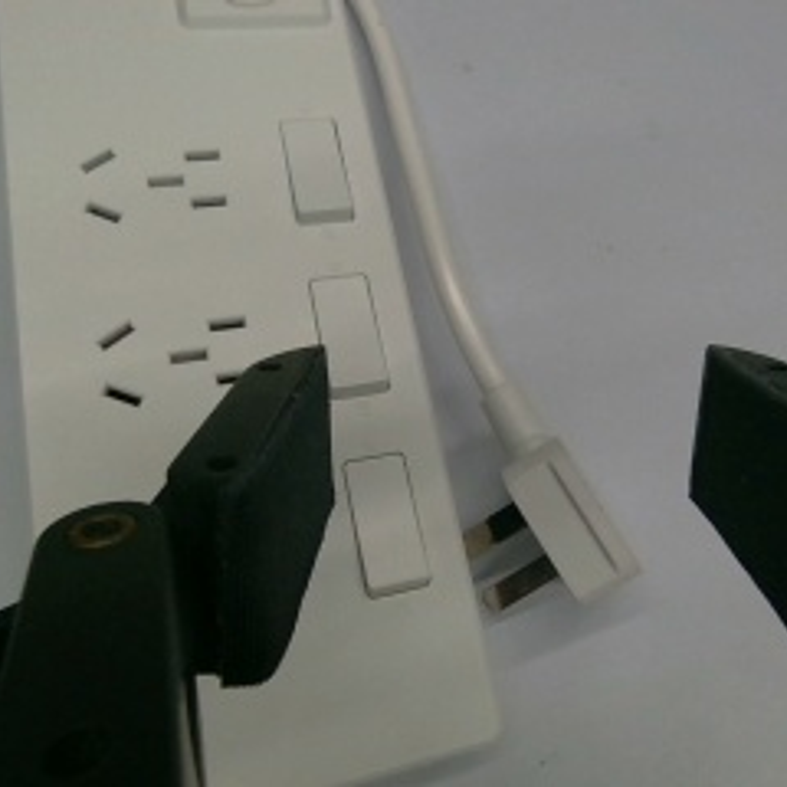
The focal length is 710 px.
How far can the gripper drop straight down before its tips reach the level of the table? 3 inches
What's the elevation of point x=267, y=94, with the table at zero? 1 inch
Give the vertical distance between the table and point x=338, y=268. 1 inch
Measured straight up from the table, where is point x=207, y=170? 1 inch
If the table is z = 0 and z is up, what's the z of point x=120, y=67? 1 inch
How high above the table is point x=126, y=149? 1 inch
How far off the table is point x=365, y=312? 1 inch
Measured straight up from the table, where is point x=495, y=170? 0 inches
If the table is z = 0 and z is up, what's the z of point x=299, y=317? 1 inch
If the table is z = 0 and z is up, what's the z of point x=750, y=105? 0 inches
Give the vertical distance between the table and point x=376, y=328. 1 inch
